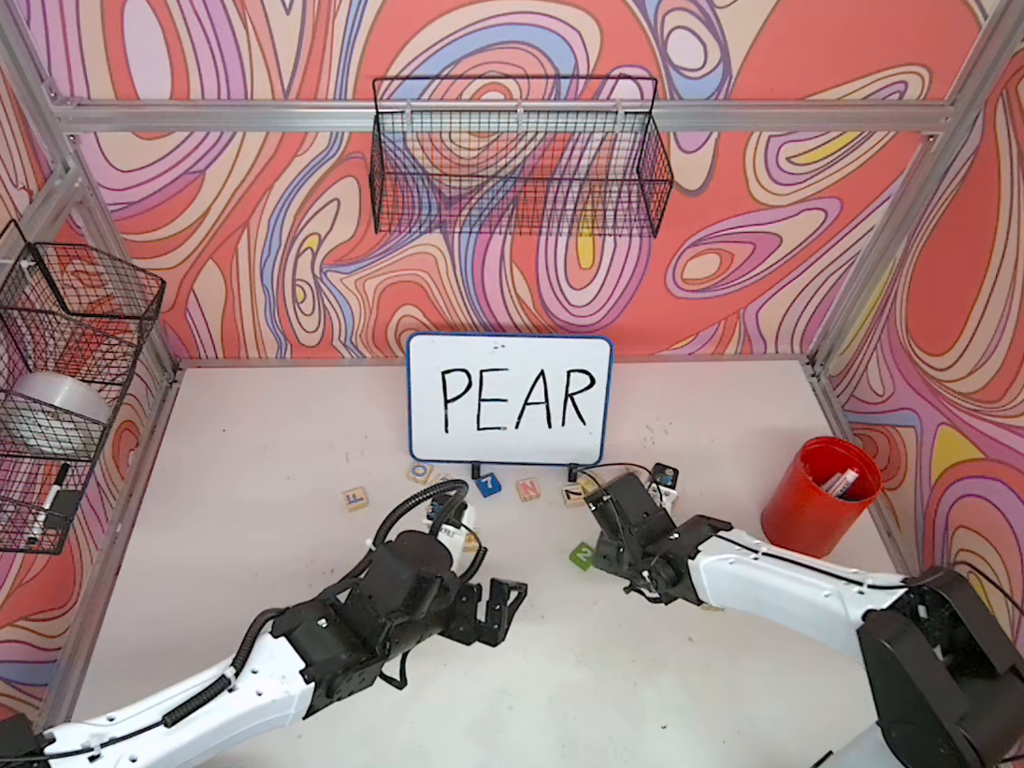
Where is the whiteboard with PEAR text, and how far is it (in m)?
(495, 399), 1.026 m
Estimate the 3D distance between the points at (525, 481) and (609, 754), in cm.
39.4
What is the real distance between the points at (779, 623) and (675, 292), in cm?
71.6
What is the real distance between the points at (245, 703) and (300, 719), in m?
0.07
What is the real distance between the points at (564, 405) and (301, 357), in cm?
51.2
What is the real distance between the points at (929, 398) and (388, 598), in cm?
85.6
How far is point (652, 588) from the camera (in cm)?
68.4
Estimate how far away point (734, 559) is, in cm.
60.5
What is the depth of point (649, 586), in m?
0.69
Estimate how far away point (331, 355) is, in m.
1.26
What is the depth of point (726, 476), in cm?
107.7
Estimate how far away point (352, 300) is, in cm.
116.6
